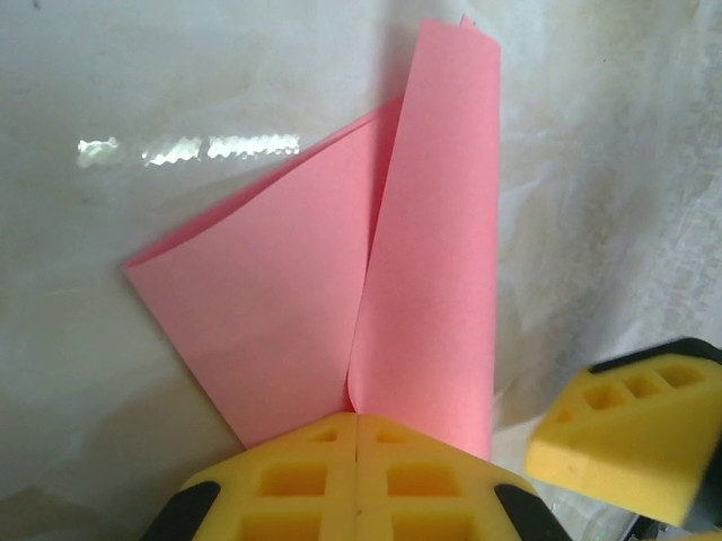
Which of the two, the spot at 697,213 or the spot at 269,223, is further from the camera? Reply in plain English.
I'd go with the spot at 697,213.

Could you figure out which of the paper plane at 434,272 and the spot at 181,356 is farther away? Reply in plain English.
The paper plane at 434,272, it's more distant.

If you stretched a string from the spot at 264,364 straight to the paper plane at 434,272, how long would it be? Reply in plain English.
Best guess: 3.6 cm.

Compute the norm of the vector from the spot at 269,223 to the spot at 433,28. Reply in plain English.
The distance is about 4.5 cm.

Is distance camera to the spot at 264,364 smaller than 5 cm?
No.

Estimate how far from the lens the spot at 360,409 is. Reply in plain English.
Close to 8.8 cm.

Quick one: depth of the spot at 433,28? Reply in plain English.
The camera is 7.6 cm from the spot at 433,28.

